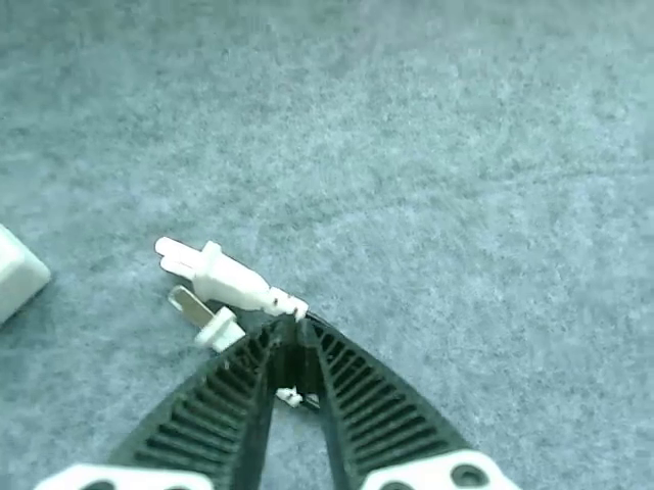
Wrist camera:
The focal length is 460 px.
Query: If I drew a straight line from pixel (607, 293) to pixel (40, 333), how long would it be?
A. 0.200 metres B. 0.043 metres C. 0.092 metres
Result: A. 0.200 metres
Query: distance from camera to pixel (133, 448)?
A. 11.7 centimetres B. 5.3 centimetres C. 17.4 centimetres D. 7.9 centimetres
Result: D. 7.9 centimetres
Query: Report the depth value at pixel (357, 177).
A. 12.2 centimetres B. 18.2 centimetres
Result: B. 18.2 centimetres
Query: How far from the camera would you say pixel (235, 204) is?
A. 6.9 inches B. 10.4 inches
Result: A. 6.9 inches
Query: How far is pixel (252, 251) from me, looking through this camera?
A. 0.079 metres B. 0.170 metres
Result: B. 0.170 metres
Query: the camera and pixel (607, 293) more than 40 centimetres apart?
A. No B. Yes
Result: A. No
